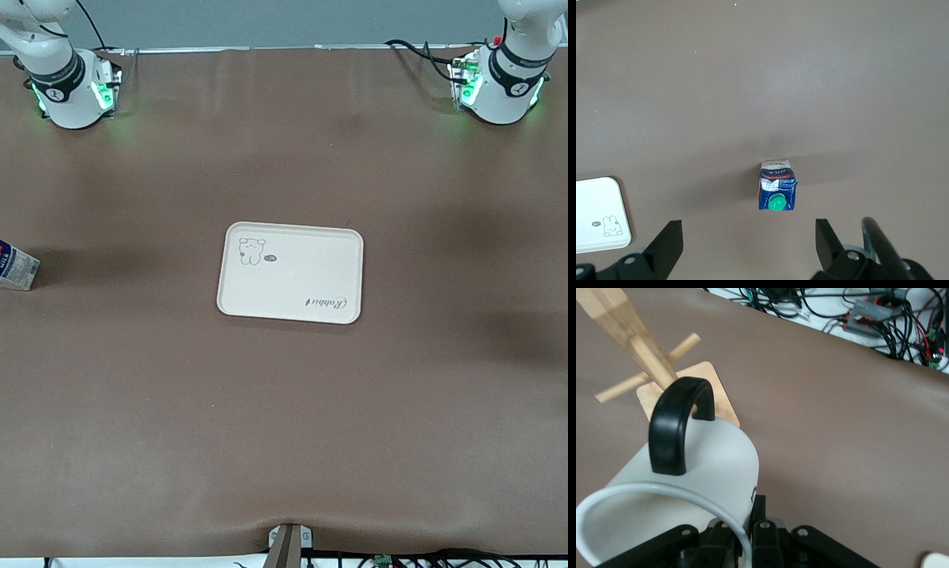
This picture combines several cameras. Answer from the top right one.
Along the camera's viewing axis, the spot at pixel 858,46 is 56.5 centimetres out.
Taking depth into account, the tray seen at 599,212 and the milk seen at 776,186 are 58.1 centimetres apart.
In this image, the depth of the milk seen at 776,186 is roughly 41.9 centimetres.
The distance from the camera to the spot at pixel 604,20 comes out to 58.7 centimetres.
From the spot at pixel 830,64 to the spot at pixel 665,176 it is 54.7 centimetres.
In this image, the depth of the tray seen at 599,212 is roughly 66.1 centimetres.
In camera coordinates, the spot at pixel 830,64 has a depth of 57.5 centimetres.
